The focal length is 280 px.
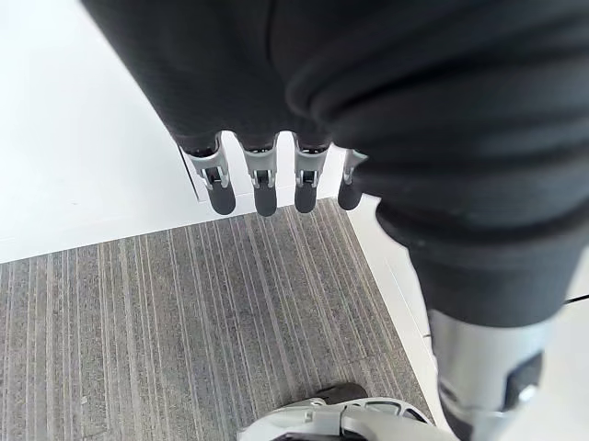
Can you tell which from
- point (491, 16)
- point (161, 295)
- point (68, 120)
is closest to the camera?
point (491, 16)

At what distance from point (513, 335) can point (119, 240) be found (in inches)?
33.27

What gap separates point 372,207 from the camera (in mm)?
671

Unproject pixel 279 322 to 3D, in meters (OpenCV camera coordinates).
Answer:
(-0.055, 0.223, 0.667)

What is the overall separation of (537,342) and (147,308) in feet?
2.432

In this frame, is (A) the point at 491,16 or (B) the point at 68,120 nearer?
(A) the point at 491,16

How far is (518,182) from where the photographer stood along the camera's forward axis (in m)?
0.049

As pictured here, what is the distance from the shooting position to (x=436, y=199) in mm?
57

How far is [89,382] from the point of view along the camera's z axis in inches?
22.95

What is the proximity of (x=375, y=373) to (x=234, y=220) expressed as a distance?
1.700 ft

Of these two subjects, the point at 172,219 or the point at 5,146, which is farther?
the point at 172,219

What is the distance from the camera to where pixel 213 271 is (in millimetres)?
708

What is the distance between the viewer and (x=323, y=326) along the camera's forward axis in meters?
0.671

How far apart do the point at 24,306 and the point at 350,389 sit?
2.503ft

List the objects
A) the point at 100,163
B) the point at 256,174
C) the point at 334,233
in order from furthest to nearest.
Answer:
the point at 334,233 → the point at 100,163 → the point at 256,174

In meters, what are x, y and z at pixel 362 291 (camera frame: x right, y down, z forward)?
(0.153, 0.161, 0.716)

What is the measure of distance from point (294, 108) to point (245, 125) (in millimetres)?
25

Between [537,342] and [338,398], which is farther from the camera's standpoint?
[338,398]

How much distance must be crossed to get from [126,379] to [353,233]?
63.2cm

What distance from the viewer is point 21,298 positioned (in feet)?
2.118

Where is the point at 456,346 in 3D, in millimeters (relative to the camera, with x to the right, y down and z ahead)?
(38, 30, 70)

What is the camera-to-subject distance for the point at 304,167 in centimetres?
16.7

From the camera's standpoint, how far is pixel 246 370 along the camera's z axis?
61.6 cm
